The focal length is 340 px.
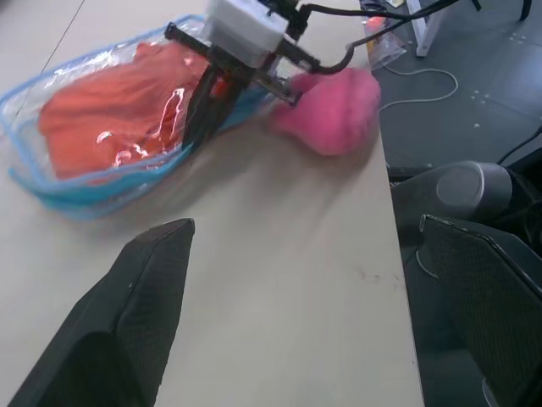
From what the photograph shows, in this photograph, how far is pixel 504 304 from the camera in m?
0.07

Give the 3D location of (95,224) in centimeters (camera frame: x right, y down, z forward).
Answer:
(-14.4, 1.6, 27.3)

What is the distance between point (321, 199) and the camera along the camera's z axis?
0.947 ft

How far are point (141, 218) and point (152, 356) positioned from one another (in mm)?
224

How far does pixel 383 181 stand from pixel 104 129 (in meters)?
0.25

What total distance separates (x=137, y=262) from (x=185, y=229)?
0.02 metres

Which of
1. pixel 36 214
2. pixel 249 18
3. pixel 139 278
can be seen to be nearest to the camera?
pixel 139 278

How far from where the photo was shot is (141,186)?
0.27 metres

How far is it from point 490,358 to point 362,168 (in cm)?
24.6

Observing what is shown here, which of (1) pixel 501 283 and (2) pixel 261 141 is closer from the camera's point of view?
(1) pixel 501 283

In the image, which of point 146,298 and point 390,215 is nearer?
point 146,298

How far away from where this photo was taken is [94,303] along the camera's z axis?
0.197ft

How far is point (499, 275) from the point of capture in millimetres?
68

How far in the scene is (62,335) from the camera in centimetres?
5.6

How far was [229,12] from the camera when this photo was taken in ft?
0.67

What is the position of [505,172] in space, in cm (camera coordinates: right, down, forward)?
(27.6, -3.9, 38.8)

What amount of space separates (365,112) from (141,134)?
0.636 feet

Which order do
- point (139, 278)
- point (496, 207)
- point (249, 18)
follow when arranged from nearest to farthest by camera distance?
1. point (139, 278)
2. point (249, 18)
3. point (496, 207)

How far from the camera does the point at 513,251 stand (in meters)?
0.07

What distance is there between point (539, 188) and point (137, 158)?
1.610ft

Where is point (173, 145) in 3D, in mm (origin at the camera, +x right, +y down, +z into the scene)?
(-83, -51, 286)

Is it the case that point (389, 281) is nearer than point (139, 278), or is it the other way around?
point (139, 278)

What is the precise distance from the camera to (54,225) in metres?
0.27
